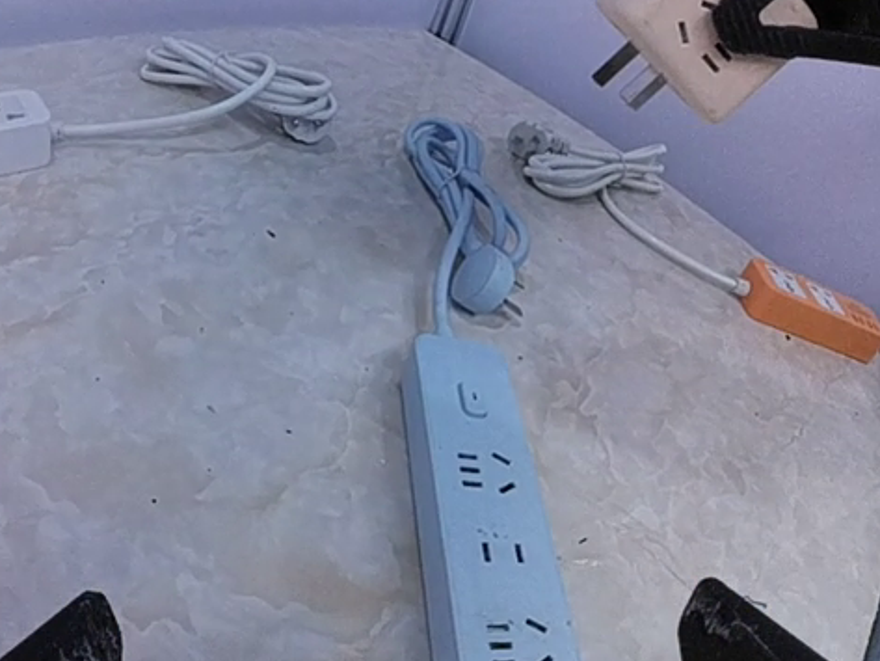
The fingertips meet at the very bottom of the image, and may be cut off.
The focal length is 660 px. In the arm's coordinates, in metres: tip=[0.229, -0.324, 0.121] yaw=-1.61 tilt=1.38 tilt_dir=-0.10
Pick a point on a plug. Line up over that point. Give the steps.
Plug: at (687, 15)
Where the gripper would land: below the image
Error right in the image ≈ 0.076 m
Error up in the image ≈ 0.160 m
Image right, in the arm's axes = (cos(yaw), sin(yaw)) = (cos(-1.61), sin(-1.61)) = (-0.039, -0.999)
Image up, in the arm's axes = (-sin(yaw), cos(yaw)) = (0.999, -0.039)
Move = error right × image right + error up × image up = 0.076 × (-0.039, -0.999) + 0.160 × (0.999, -0.039) = (0.157, -0.082) m
Goal = tip + move = (0.229, -0.324) + (0.157, -0.082) = (0.386, -0.406) m
Distance to move = √(0.157² + (-0.082)²) = 0.177 m
Lined up before moving (within 0.02 m)? 0.177 ≥ 0.02, so no
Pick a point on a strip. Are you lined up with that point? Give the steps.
Strip: at (499, 555)
Where the gripper would land: below the image
Error right in the image ≈ 0.063 m
Error up in the image ≈ 0.072 m
Image right, in the arm's axes = (cos(yaw), sin(yaw)) = (cos(-1.61), sin(-1.61)) = (-0.039, -0.999)
Image up, in the arm's axes = (-sin(yaw), cos(yaw)) = (0.999, -0.039)
Move = error right × image right + error up × image up = 0.063 × (-0.039, -0.999) + 0.072 × (0.999, -0.039) = (0.069, -0.066) m
Goal = tip + move = (0.229, -0.324) + (0.069, -0.066) = (0.298, -0.390) m
Distance to move = √(0.069² + (-0.066)²) = 0.095 m
Lined up (within 0.02 m)? 0.095 ≥ 0.02, so no
